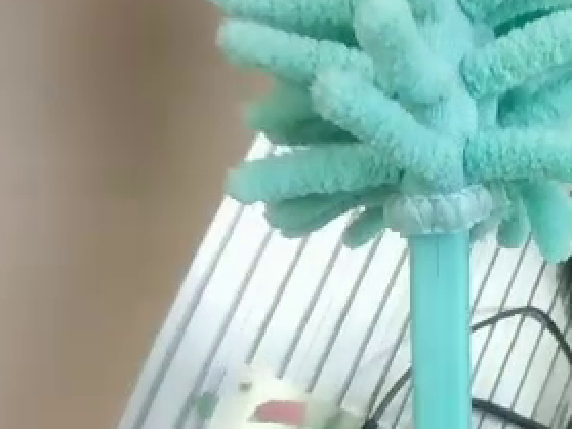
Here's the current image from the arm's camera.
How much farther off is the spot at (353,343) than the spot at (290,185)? The spot at (353,343) sits 0.505 m further back.
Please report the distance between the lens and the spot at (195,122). 0.433 m or so.
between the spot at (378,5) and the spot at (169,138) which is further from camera The spot at (169,138).
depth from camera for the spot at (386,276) Somewhere near 0.633 m.
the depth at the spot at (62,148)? Roughly 0.402 m.
